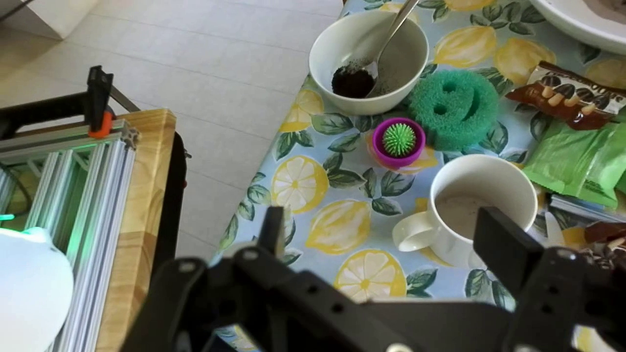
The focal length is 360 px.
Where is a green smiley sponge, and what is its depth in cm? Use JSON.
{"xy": [455, 110], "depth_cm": 40.8}
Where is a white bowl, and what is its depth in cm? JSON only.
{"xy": [318, 63], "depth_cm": 46.5}
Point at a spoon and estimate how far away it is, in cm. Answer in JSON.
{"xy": [394, 29], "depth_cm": 45.1}
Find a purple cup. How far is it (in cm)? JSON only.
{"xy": [376, 146], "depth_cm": 42.2}
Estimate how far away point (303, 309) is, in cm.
8.4
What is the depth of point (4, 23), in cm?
215.2
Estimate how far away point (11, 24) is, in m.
2.12
